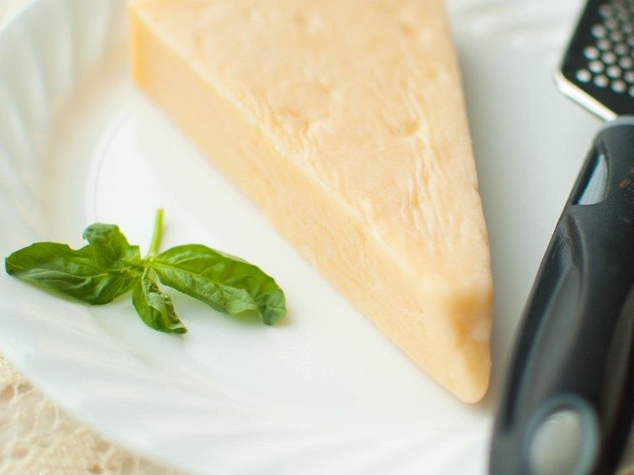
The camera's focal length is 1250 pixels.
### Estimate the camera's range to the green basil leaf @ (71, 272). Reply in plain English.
Estimated at 33.0 cm.

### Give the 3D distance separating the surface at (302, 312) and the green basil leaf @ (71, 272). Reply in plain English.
Around 6.4 cm, point to point.

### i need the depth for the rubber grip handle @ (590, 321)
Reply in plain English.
That's 28.3 cm.

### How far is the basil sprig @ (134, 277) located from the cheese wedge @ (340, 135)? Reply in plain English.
Roughly 7.1 cm in a straight line.

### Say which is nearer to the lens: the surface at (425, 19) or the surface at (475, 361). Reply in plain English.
The surface at (475, 361) is nearer the lens.

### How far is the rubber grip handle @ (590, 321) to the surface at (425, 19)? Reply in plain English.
Around 15.4 cm, point to point.

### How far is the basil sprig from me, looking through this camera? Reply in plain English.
It's 33.7 cm away.

